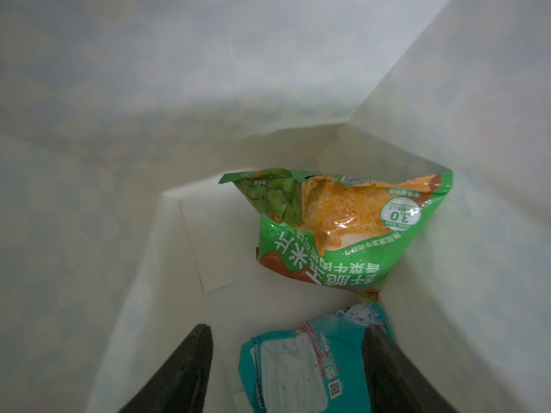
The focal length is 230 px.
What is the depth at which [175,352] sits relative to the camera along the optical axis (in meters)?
0.079

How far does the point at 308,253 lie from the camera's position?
6.34 inches

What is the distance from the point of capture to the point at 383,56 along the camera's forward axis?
0.102 m

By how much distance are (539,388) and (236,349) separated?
0.212 meters

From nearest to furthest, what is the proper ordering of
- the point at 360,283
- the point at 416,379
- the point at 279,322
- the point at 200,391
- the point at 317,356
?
1. the point at 416,379
2. the point at 200,391
3. the point at 360,283
4. the point at 317,356
5. the point at 279,322

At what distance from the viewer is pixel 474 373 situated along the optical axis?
0.126 m

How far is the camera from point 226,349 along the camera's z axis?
0.230m

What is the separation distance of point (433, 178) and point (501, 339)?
0.080 meters

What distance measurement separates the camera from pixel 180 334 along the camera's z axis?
0.566ft

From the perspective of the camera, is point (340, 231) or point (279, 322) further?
point (279, 322)

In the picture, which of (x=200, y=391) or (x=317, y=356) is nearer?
(x=200, y=391)

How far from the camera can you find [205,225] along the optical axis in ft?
0.794

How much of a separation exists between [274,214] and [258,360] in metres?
0.142

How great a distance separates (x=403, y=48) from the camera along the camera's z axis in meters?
0.099

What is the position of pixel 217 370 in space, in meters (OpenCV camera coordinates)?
(-0.052, 0.139, 0.212)

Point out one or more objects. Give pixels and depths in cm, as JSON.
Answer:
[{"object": "inner teal packet", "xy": [316, 368], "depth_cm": 20.6}, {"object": "inner green packet", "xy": [345, 228], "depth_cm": 13.5}]

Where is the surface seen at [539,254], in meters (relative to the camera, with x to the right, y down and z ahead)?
(0.101, 0.017, 0.083)

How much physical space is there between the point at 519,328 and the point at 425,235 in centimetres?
5.6
